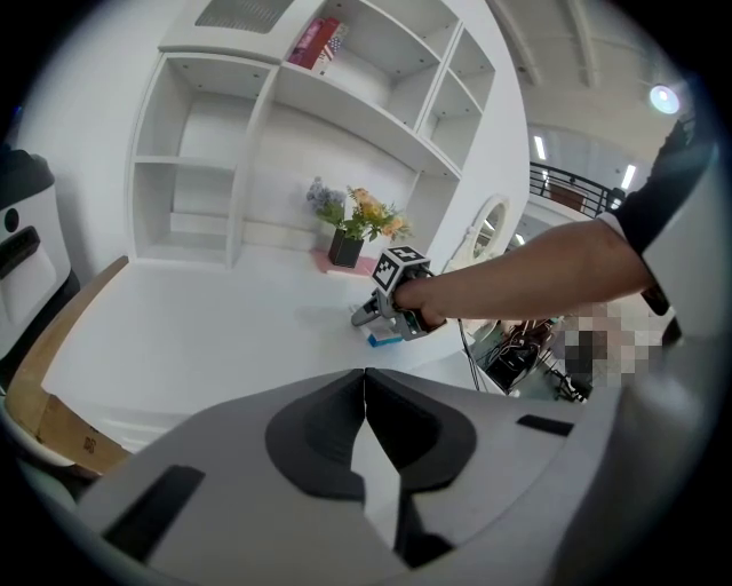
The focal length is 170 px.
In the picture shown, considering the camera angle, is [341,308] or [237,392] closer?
[237,392]

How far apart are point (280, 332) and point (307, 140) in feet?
2.080

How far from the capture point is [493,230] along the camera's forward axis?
141.6 centimetres

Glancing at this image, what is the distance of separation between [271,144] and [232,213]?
327mm

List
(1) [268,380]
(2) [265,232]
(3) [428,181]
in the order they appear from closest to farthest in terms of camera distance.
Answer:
(1) [268,380], (2) [265,232], (3) [428,181]

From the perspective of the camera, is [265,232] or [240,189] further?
[265,232]

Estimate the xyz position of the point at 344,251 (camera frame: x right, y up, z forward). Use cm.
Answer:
(-7.0, 13.4, 60.4)

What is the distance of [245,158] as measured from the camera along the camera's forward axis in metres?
0.285

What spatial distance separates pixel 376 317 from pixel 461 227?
3.849ft

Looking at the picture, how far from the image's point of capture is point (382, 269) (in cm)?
30.4

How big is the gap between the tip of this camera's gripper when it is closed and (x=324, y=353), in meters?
0.218

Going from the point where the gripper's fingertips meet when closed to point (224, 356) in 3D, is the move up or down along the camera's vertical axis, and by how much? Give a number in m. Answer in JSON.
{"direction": "down", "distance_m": 0.050}

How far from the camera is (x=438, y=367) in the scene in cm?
54.6

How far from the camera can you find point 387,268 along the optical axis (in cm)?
29.3

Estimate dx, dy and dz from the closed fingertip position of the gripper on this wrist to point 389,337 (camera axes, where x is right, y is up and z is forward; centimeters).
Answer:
(4.7, -5.4, 26.3)

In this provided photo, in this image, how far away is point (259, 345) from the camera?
257 millimetres

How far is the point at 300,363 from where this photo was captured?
0.863ft

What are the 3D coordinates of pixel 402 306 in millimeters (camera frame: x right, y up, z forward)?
(64, -30, 290)

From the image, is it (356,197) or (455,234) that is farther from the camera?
(455,234)

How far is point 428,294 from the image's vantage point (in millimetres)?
253

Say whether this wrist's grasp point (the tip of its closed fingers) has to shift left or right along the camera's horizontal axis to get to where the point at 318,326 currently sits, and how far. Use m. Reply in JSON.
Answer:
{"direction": "left", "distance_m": 0.105}

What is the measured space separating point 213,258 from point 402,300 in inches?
19.48

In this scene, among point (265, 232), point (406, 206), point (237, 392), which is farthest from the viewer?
point (406, 206)

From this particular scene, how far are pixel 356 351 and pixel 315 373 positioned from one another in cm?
9.9

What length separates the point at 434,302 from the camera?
0.250m

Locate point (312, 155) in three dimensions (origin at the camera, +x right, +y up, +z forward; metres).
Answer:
(-0.187, 0.484, 0.520)
